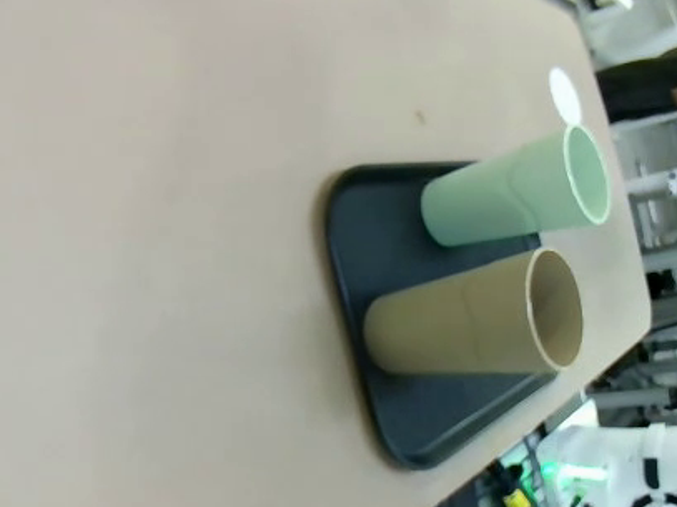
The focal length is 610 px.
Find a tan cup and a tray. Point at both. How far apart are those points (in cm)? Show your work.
Tan cup: pixel (504, 316), depth ~ 38.6 cm
Tray: pixel (383, 250), depth ~ 51.6 cm
Gap in the image plane ~ 10.4 cm
Depth gap = 51.6 - 38.6 = 13.0 cm
Straight-line distance = sqrt(gap in the image plane**2 + depth gap**2) = sqrt(10.4**2 + 13.0**2) = 16.6 cm
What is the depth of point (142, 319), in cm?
34.6
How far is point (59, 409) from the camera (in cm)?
29.8
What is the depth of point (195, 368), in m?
0.37
